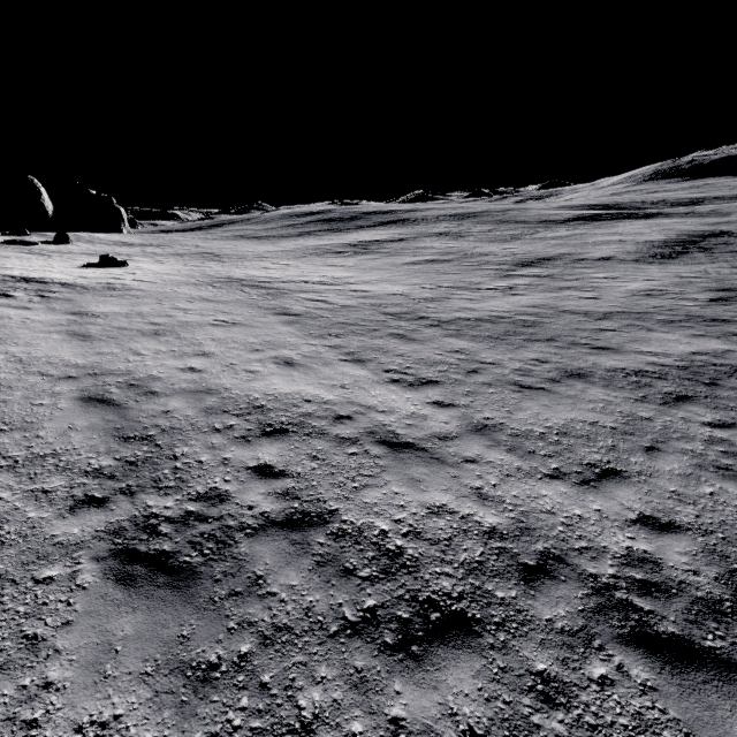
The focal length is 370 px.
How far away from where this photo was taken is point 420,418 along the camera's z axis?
769 cm

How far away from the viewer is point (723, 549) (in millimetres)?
5023

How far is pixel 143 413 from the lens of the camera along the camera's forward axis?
274 inches

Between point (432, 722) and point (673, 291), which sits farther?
point (673, 291)

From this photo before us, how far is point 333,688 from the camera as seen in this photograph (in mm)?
3412

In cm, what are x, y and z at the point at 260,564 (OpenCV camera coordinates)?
(-129, 235, 441)

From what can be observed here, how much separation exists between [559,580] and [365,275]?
21324mm

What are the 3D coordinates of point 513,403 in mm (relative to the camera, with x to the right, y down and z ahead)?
(3285, 798, 8375)

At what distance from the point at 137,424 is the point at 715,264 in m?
29.9

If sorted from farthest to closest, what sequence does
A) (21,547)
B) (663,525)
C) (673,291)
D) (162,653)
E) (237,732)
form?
(673,291) > (663,525) > (21,547) > (162,653) > (237,732)

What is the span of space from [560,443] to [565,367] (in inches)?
153

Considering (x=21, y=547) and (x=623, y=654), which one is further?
(x=21, y=547)

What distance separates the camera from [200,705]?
3236 millimetres

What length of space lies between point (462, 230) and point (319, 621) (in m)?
49.6

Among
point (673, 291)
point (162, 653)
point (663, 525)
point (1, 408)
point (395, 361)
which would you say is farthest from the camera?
point (673, 291)

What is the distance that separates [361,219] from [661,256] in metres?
54.9

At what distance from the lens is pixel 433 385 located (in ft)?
29.9

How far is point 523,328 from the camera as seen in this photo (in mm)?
13117

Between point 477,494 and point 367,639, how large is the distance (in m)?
2.72

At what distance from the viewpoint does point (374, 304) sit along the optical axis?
16297 millimetres

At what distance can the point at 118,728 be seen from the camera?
3055mm

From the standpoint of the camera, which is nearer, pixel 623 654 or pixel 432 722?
pixel 432 722

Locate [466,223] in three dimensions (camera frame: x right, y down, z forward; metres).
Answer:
(14.18, -20.81, 53.06)
